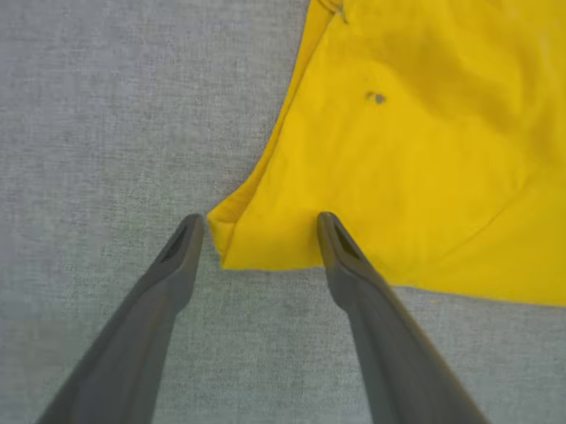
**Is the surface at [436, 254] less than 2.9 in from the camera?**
Nope.

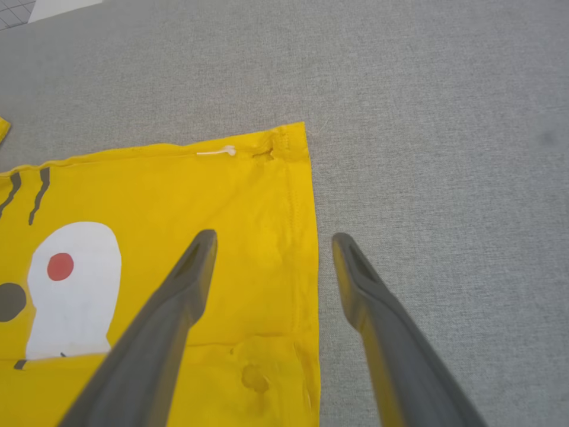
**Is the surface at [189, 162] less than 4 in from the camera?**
Nope.

